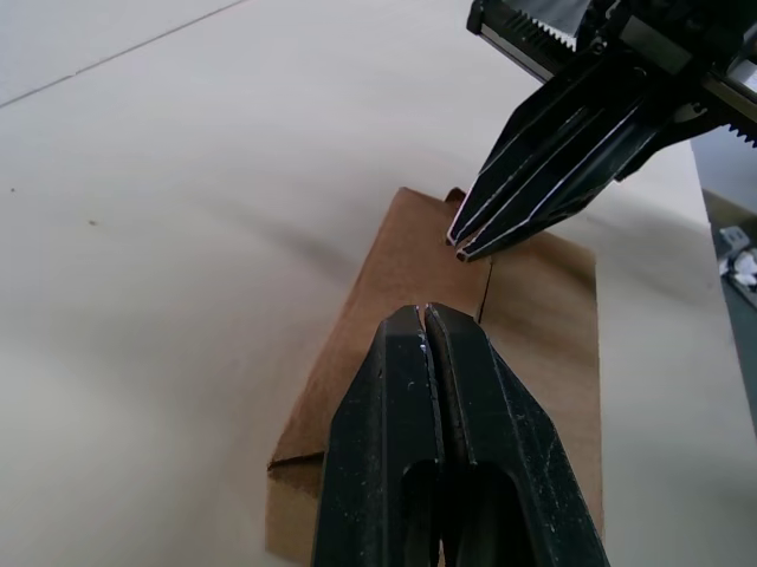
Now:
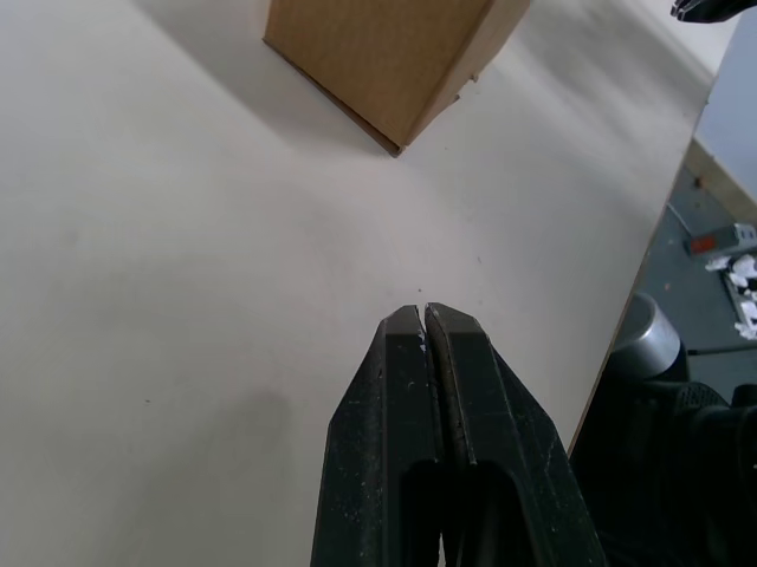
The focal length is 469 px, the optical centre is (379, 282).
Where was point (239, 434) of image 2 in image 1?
out of view
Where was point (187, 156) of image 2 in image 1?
out of view
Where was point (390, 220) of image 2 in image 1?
out of view
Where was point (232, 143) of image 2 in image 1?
out of view
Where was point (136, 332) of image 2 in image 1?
out of view
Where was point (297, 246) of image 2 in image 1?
out of view
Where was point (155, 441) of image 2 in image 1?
out of view
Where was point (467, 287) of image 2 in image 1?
out of view
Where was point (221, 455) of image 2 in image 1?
out of view
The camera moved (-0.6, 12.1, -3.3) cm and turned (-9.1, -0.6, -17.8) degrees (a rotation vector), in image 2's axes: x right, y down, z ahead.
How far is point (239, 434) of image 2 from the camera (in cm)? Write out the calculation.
In image 1: out of view, so can't triangulate
Depth by eye ≈ 10.6 cm
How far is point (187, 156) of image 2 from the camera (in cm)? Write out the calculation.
In image 1: out of view, so can't triangulate
Depth by eye ≈ 13.3 cm
